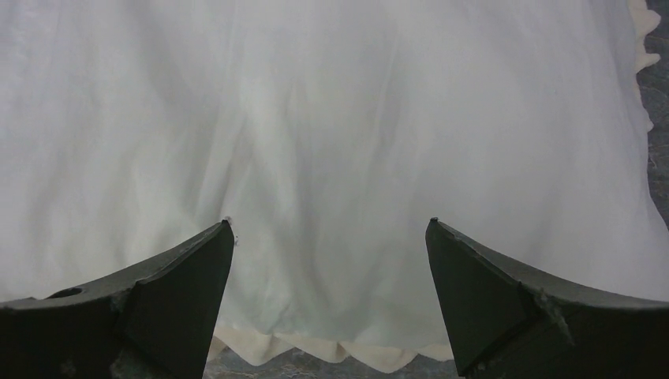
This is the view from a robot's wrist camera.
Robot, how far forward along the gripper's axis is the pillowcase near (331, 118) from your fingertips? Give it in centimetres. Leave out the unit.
9.5

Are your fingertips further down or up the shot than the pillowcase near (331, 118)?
Down

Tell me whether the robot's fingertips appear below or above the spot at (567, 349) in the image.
Above

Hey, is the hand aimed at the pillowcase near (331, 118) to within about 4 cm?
Yes

